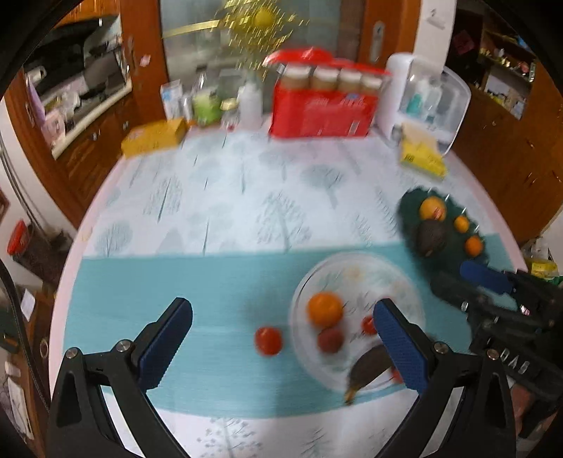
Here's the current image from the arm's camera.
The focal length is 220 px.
Prompt: Edge to edge, how wide is the big orange located at (325, 309)? Use a full sentence.
Response: A grasp on the big orange located at (325, 309) requires a jaw opening of about 4.2 cm.

Prompt: Which object, the big orange located at (325, 309) or the dark green wavy-edged fruit plate, has more distance to the camera? Use a full sentence.
Response: For the big orange located at (325, 309) versus the dark green wavy-edged fruit plate, the deeper object is the dark green wavy-edged fruit plate.

